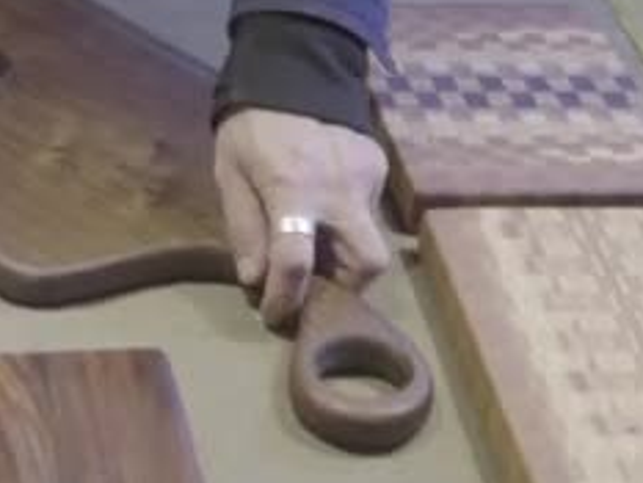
Q1. What depth would a depth sensor at the camera report for the shirt cuff located at (296, 70) in feet?
A1. 6.1 ft.

Q2. The end-grain checkered cutting board located at (517, 114) is how far from the camera in feet?
A2. 6.6 ft.

Q3. Camera-to-spot at (638, 144) range in feet?
A3. 6.6 ft.

Q4. camera to the spot at (591, 235) distance pls
Answer in feet.
A4. 6.3 ft.

Q5. How far away does the spot at (125, 191) sit from the point where this was shot in feet?
A5. 6.3 ft.

Q6. Please estimate how far the end-grain checkered cutting board located at (517, 114) lies from the shirt cuff located at (296, 70). Answer in feet.
A6. 0.7 ft.

Q7. Between the spot at (591, 235) and the spot at (125, 191), what's the distance in feet?
A7. 0.9 ft.

